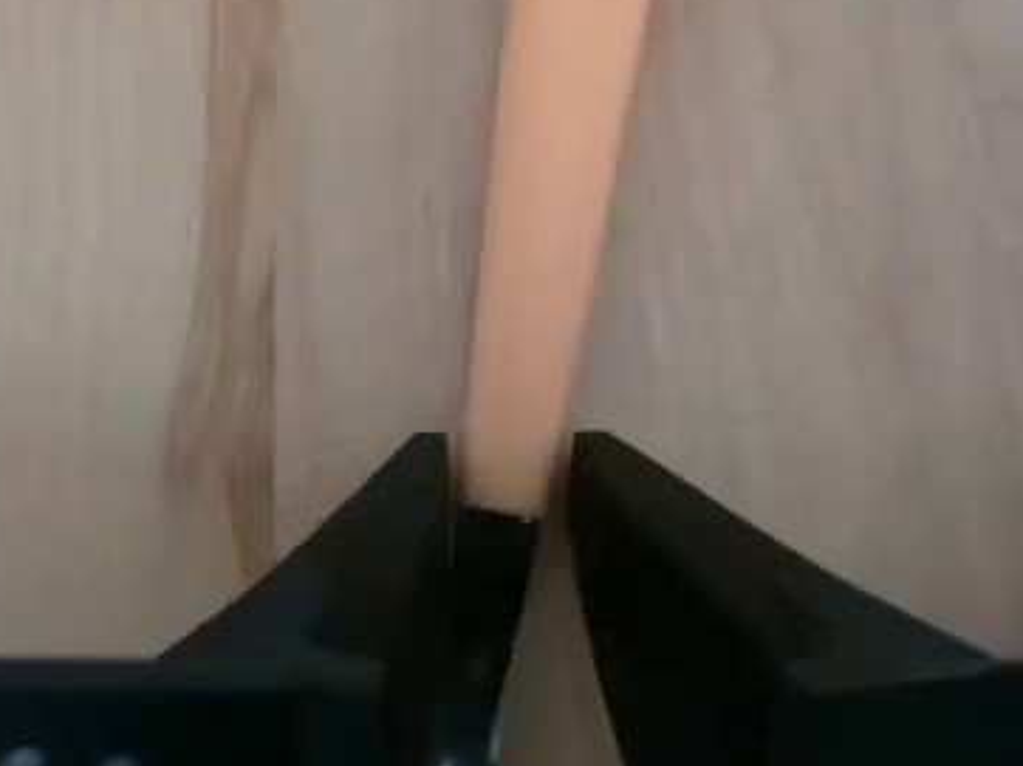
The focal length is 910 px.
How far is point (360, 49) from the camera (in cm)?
9.7
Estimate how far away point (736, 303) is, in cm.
9.2
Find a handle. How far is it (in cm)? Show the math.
Location: (569, 139)
Opposite edges: (494, 141), (616, 161)
Size in pixels = √((616 − 494)² + (161 − 141)²) = 124 px
True size ≈ 1.1 cm
Distance = focal length × true size ÷ size in pixels = 910 × 1.1 ÷ 124 = 8.1 cm
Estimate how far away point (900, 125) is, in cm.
9.4
